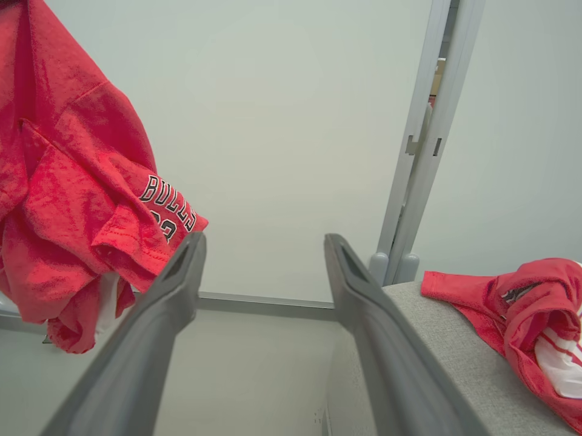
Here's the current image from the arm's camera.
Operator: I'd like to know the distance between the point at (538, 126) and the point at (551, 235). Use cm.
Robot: 25.4 cm.
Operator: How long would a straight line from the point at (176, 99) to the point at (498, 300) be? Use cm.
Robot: 61.3 cm.
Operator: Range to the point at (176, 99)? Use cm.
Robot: 58.7 cm.
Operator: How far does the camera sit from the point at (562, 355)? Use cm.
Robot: 25.4 cm.
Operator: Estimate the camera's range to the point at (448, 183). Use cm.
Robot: 66.3 cm.
